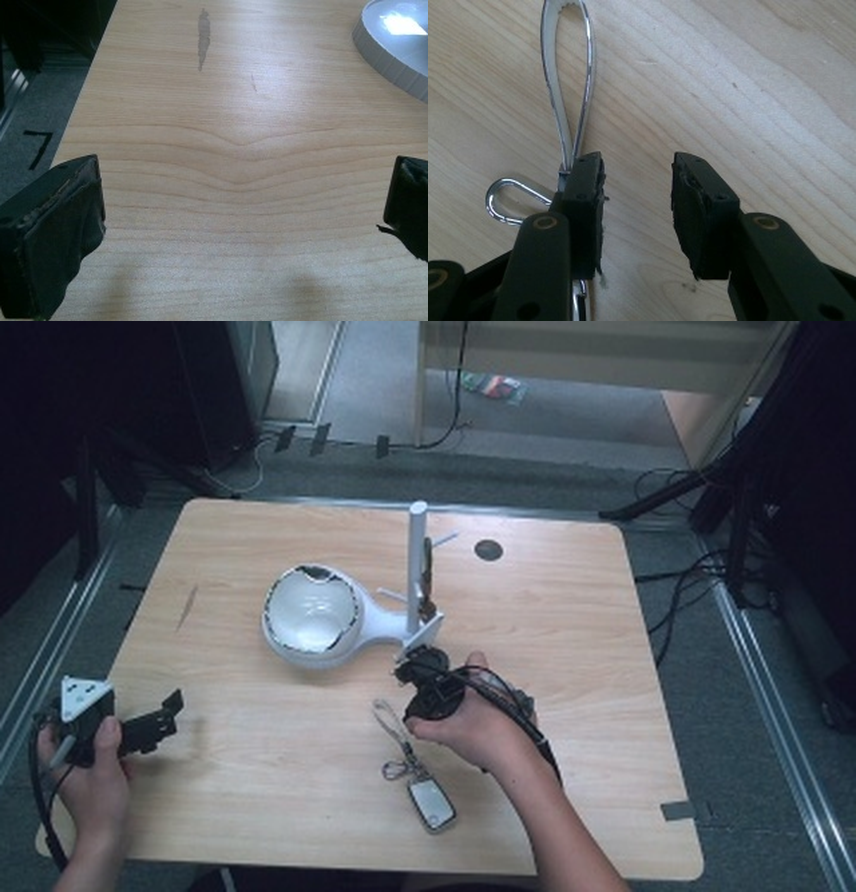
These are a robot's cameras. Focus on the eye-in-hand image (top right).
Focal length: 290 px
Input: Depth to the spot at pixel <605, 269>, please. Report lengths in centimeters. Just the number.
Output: 14.7
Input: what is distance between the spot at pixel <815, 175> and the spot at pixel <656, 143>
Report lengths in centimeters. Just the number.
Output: 7.3
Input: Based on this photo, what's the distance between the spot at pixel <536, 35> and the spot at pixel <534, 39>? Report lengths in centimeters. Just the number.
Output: 0.2
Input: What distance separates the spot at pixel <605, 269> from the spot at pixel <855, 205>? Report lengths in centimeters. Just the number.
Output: 12.1
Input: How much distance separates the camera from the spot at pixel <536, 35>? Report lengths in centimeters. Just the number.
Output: 12.7
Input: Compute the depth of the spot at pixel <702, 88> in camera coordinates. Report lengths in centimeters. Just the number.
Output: 13.2
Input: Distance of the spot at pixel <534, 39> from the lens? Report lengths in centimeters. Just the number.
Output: 12.8
